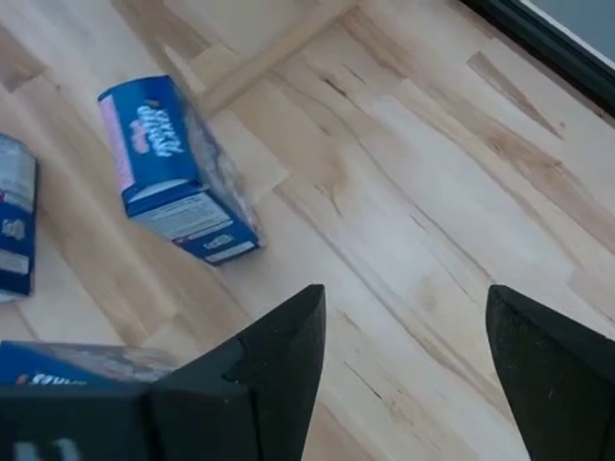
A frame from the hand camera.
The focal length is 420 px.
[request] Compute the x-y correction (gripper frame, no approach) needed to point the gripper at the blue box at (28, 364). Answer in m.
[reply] left: 0.157 m and down: 0.059 m
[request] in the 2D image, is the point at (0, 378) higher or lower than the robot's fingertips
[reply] lower
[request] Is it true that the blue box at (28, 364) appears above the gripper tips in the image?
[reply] no
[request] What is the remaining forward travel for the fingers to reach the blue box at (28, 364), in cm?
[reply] 4.8 cm
